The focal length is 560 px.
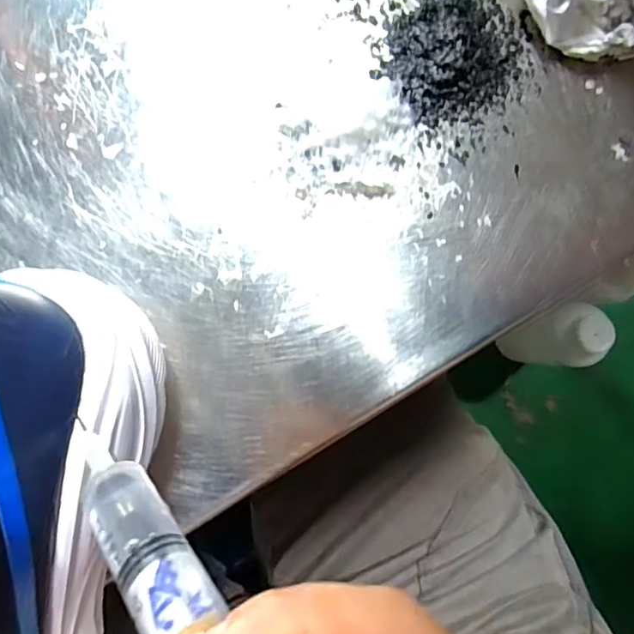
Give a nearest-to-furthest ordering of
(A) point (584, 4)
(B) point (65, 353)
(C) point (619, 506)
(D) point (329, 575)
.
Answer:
1. (B) point (65, 353)
2. (A) point (584, 4)
3. (D) point (329, 575)
4. (C) point (619, 506)

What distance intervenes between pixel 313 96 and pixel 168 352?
0.401 feet

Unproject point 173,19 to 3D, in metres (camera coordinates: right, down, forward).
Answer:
(-0.061, -0.128, 0.236)

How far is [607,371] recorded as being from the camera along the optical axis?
41.35 inches

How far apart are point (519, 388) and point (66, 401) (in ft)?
3.08

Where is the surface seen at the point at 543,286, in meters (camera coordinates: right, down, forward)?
(0.098, -0.013, 0.237)

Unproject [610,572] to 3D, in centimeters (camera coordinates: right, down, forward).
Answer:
(53.0, 46.1, 100.5)

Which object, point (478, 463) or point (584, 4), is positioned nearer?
point (584, 4)

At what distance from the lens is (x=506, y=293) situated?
0.24 metres

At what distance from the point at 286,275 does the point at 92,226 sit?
0.266ft

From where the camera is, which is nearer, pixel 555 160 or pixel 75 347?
pixel 75 347

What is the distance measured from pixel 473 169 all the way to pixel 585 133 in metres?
0.05

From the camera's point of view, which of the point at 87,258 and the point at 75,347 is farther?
the point at 87,258

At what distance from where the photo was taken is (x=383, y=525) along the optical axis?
0.39 meters

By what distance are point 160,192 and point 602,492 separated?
42.19 inches

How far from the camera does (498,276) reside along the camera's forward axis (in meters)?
0.24

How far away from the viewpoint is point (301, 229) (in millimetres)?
233

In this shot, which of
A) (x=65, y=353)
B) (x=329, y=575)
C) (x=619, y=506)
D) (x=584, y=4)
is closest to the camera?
(x=65, y=353)

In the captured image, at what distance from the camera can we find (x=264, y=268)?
231mm

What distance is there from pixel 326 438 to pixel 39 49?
7.91 inches

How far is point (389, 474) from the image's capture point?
40.1 centimetres

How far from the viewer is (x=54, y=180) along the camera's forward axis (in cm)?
22.9

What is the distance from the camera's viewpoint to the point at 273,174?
23.2cm
